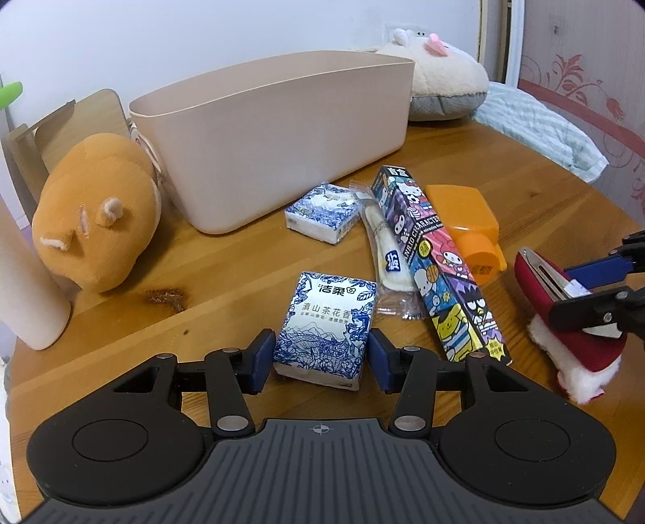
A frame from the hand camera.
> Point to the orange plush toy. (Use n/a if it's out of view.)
(x=97, y=218)
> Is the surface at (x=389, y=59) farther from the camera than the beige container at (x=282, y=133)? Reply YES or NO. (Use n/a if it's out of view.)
YES
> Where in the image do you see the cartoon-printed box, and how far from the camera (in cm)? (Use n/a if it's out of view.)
(x=435, y=262), 16.4 cm
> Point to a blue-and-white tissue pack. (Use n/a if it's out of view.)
(x=325, y=331)
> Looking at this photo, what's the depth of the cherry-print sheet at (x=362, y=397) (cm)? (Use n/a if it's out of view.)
n/a
